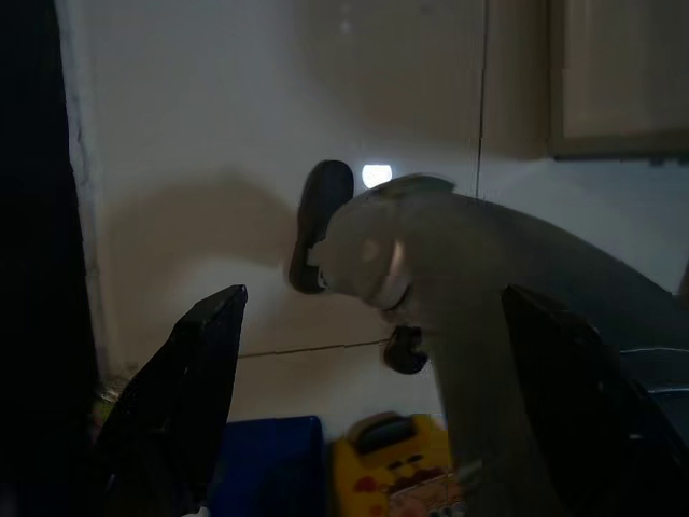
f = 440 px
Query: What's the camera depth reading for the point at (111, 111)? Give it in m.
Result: 0.515
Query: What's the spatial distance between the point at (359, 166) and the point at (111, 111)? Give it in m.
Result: 0.313
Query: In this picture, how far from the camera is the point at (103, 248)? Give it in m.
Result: 0.542
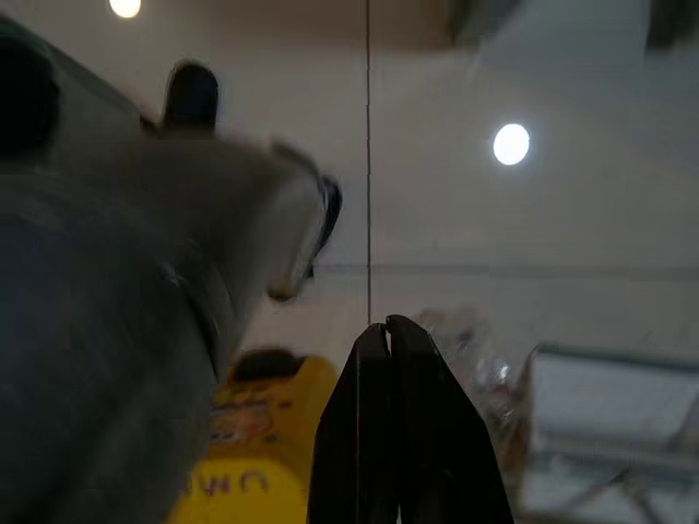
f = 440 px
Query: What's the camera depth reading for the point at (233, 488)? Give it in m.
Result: 0.427
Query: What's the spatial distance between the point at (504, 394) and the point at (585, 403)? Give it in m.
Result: 0.115
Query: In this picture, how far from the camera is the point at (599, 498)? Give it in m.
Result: 0.561
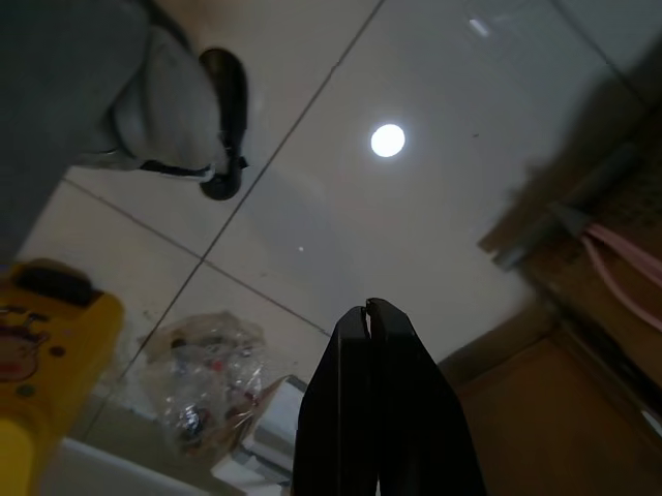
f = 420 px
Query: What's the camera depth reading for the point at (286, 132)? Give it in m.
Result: 0.591
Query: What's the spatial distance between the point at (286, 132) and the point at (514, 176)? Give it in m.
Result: 0.345
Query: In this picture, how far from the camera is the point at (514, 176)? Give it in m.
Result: 0.626
